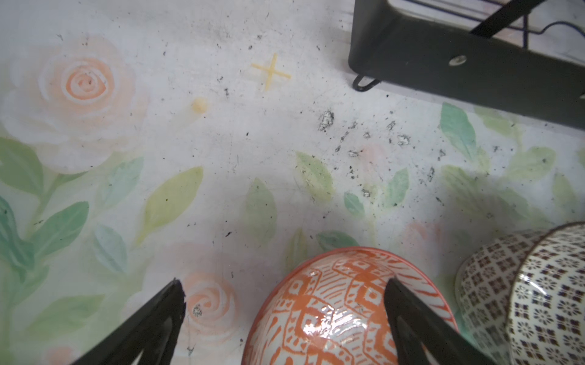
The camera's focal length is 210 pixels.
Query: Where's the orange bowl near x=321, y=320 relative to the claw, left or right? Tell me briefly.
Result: The orange bowl? right.
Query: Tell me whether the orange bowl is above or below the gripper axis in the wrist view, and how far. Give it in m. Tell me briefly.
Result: Moving 0.064 m down aligns it.
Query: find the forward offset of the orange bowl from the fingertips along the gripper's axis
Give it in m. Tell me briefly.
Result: Roughly 0.026 m.
